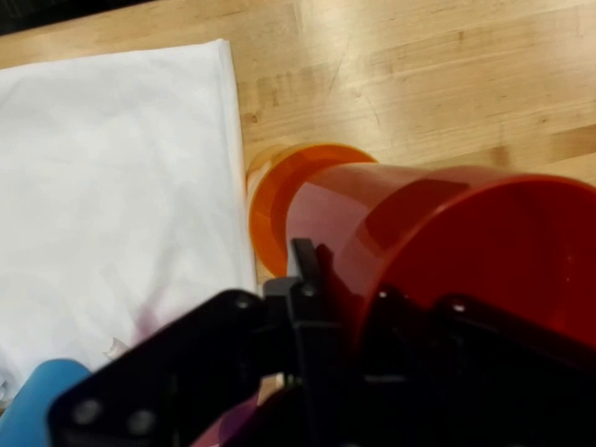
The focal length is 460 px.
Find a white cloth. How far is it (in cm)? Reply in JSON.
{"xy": [63, 197], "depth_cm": 39.4}
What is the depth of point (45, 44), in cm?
36.9
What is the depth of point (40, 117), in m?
0.38
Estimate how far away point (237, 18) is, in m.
0.38
